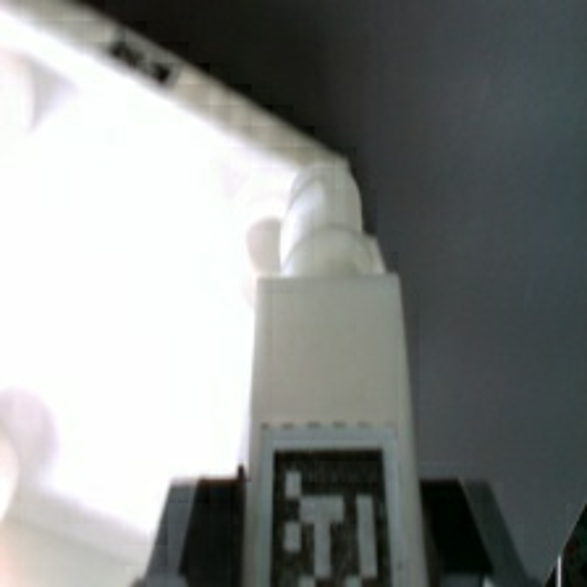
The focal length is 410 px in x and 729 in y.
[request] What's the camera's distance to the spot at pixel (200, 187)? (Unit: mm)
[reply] 164 millimetres
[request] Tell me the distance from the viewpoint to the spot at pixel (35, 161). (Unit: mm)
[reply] 164 millimetres
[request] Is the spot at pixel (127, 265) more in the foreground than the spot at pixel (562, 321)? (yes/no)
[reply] yes
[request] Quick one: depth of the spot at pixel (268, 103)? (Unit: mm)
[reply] 163 millimetres
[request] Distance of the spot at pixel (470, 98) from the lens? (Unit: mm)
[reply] 167 millimetres
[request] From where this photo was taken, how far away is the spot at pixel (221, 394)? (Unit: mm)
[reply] 178 millimetres
